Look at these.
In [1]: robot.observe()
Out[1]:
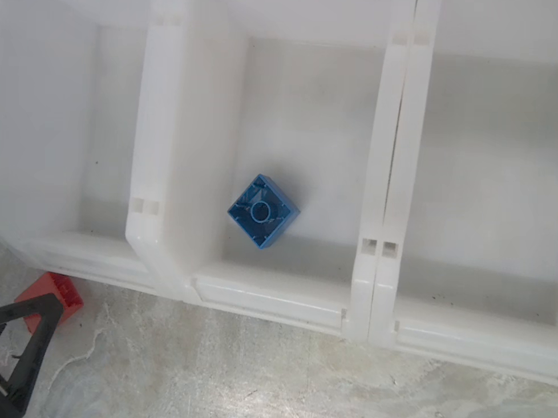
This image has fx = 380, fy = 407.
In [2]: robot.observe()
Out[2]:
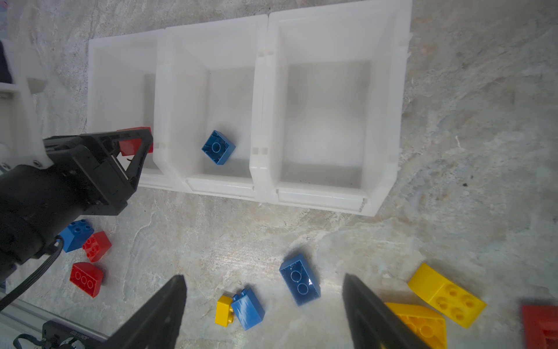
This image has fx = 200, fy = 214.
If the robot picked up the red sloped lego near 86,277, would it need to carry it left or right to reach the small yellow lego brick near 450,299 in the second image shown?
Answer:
right
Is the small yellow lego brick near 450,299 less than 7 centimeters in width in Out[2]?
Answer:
yes
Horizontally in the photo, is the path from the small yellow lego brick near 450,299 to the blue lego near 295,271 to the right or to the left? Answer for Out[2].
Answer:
left
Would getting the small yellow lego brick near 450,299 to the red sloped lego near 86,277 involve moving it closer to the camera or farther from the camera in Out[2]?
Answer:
farther
